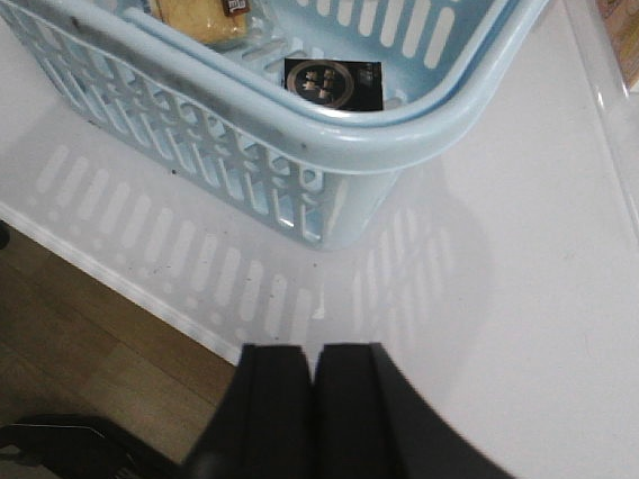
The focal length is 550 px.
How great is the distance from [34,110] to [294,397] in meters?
0.41

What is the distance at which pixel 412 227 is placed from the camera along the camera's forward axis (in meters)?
0.40

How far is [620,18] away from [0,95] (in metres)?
0.49

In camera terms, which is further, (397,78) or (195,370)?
(195,370)

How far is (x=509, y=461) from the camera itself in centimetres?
33.7

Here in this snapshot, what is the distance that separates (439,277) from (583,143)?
0.17m

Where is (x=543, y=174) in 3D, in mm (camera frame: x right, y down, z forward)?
(168, -49, 423)

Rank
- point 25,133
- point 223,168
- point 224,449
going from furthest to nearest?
1. point 25,133
2. point 223,168
3. point 224,449

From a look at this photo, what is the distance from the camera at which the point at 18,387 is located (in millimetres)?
1080

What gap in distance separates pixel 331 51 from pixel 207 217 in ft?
0.57

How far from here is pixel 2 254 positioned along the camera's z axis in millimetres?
1178

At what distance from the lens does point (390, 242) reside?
392 mm

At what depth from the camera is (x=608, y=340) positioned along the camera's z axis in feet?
1.22

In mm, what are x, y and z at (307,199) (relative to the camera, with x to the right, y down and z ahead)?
(-6, -22, 303)

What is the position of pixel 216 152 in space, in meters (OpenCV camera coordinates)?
(-0.059, -0.050, 0.313)

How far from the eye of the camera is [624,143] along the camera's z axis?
1.442 feet

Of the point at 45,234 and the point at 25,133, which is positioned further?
the point at 25,133

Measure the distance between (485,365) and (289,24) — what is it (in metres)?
0.31

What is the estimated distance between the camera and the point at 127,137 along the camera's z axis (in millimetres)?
393

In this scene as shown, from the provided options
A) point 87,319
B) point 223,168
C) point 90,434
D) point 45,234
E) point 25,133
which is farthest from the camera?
point 87,319

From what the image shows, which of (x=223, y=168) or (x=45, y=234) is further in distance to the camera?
(x=45, y=234)

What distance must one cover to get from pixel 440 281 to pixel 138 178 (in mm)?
228

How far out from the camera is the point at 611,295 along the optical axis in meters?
0.39
